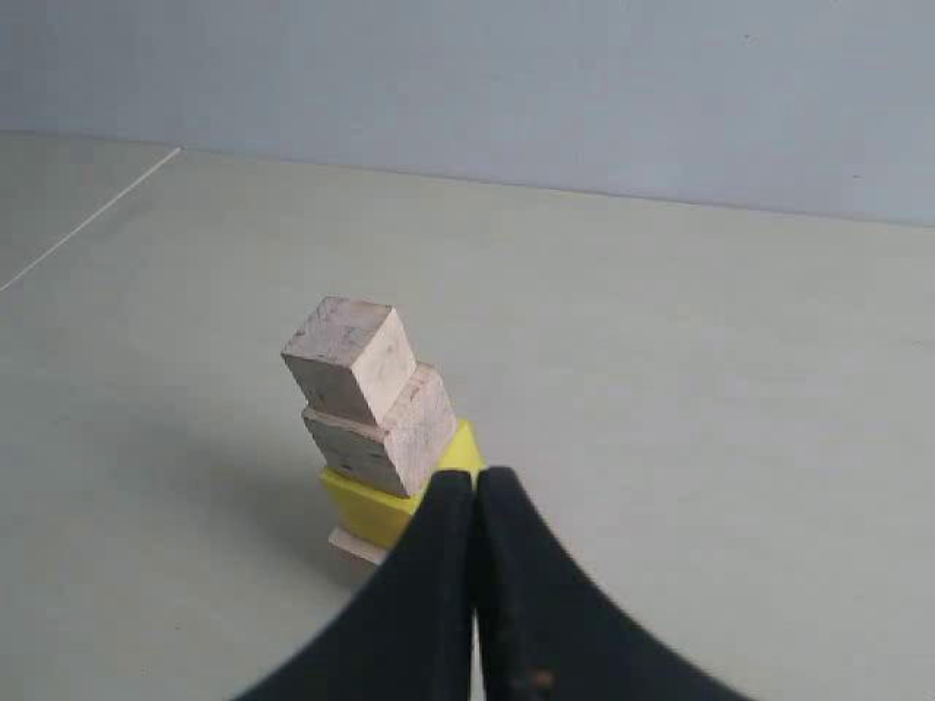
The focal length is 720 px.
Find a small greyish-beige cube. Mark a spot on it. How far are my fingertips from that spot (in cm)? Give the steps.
Where the fingertips would meet: at (474, 525), depth ≈ 12.0 cm
Small greyish-beige cube: at (348, 358), depth ≈ 30.9 cm
Forward = object depth - fingertip depth = 30.9 - 12.0 = 18.9 cm
Right of the fingertips ≈ -5.2 cm
Down from the fingertips ≈ -1.8 cm
Straight-line distance = √(forward² + right² + down²) = √(18.9² + (-5.2)² + (-1.8)²) = 19.7 cm
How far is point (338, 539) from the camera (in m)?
0.423
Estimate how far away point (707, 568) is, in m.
0.441
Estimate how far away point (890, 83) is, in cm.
54.9
